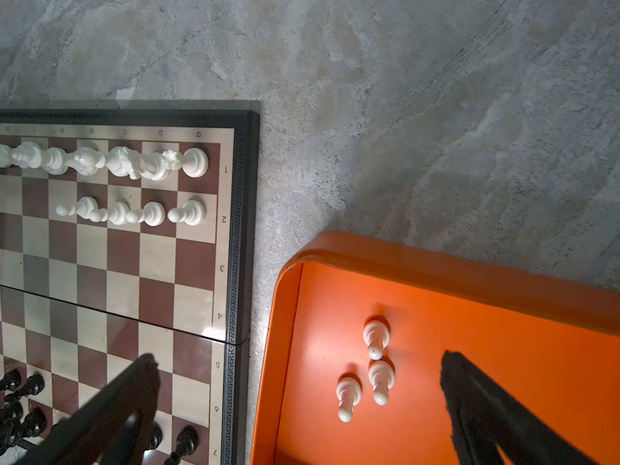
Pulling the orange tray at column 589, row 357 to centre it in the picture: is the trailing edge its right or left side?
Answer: right
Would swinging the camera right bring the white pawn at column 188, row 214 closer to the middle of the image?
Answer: no
